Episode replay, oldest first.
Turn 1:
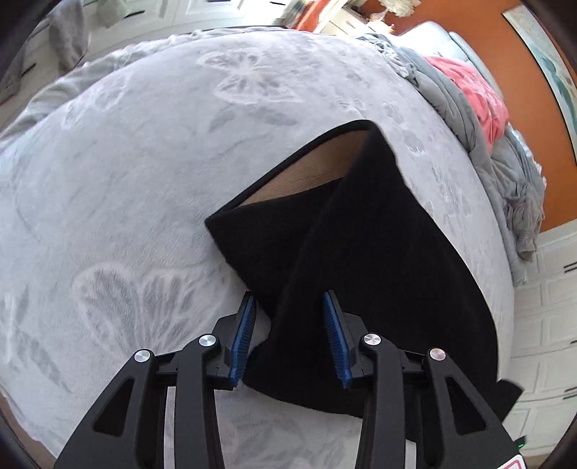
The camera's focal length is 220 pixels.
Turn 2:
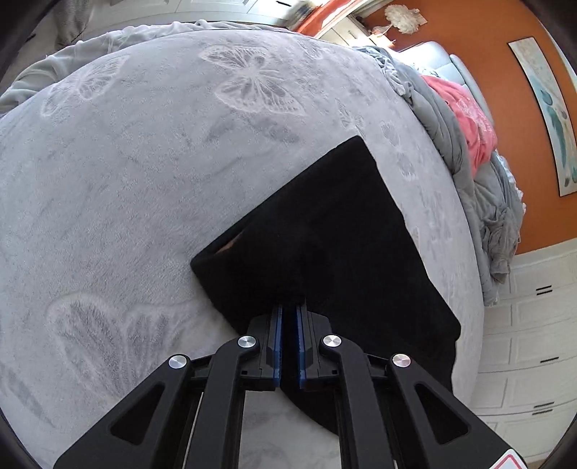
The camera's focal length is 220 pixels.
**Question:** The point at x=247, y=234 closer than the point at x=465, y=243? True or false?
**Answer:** true

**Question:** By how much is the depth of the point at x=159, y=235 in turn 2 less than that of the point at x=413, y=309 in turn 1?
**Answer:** 6.9 centimetres

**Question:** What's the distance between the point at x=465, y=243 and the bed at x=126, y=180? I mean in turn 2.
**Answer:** 97.9 centimetres

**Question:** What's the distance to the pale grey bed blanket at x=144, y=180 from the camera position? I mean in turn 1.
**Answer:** 11.4 centimetres

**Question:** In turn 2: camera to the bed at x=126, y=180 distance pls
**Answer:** 9.2 centimetres

